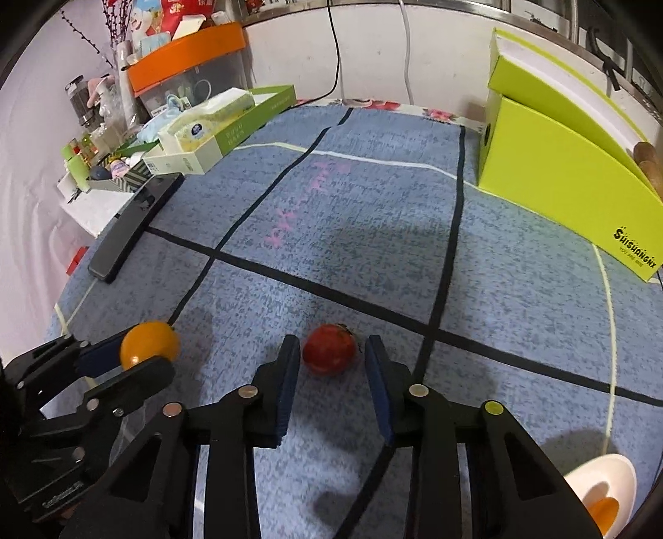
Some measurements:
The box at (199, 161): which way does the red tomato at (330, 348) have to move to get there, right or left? left
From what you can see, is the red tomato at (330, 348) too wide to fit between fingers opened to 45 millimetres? no
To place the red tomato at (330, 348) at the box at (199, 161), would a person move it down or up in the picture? up
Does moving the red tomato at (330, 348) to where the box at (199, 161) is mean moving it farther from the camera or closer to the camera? farther
